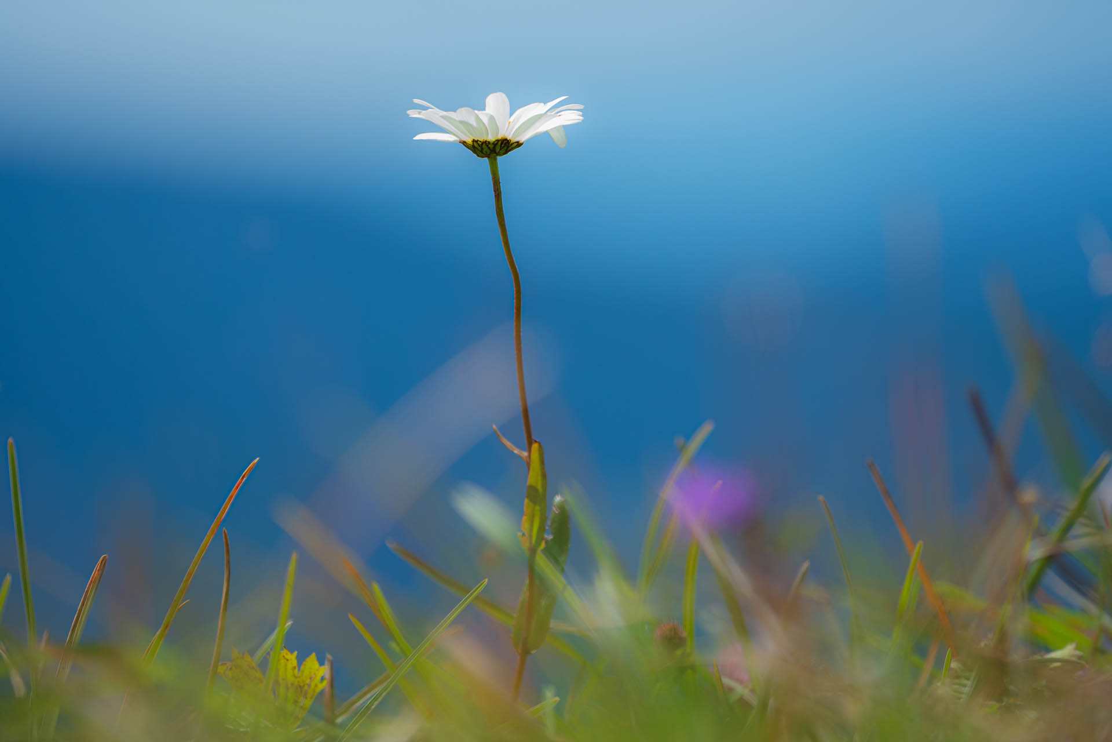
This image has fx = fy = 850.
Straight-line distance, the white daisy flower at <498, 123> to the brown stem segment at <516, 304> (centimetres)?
They're about 5.0 centimetres apart.
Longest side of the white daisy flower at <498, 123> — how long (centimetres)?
Probably 4.3 centimetres.
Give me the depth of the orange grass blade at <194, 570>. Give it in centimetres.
It's roughly 18.9 centimetres from the lens.
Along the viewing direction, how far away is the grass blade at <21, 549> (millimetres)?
It's roughly 176 millimetres from the lens.
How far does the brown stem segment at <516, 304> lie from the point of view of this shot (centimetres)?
Around 19.9 centimetres.
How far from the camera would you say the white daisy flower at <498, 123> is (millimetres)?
215 millimetres, roughly.
